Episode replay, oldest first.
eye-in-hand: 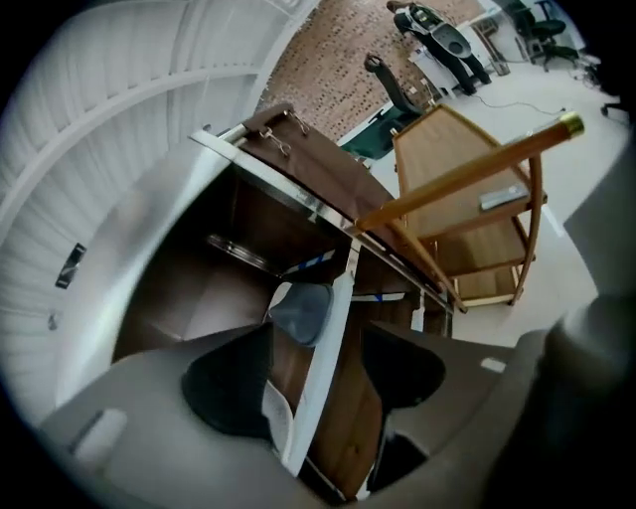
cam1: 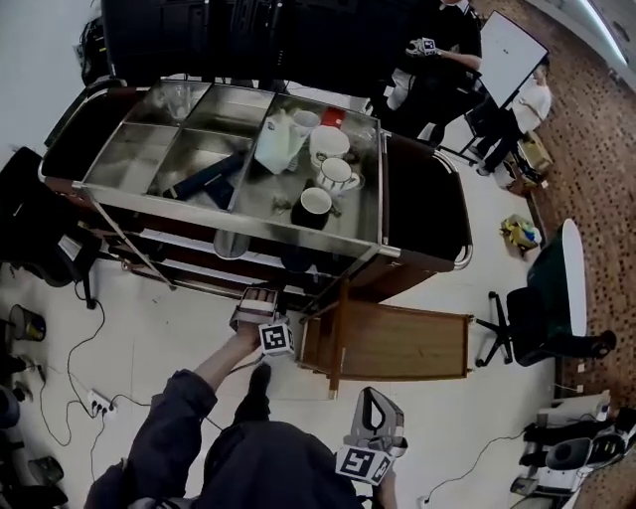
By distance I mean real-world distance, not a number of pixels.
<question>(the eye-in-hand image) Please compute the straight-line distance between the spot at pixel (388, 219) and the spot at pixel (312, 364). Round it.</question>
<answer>about 26 cm</answer>
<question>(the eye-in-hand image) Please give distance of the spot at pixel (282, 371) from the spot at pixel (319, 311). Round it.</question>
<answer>about 19 cm</answer>
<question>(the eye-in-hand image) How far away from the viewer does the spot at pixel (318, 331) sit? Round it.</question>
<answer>about 21 cm</answer>
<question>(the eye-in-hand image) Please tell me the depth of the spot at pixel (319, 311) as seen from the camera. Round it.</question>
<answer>about 22 cm</answer>
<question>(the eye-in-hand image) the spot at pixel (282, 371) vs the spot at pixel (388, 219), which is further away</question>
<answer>the spot at pixel (282, 371)</answer>
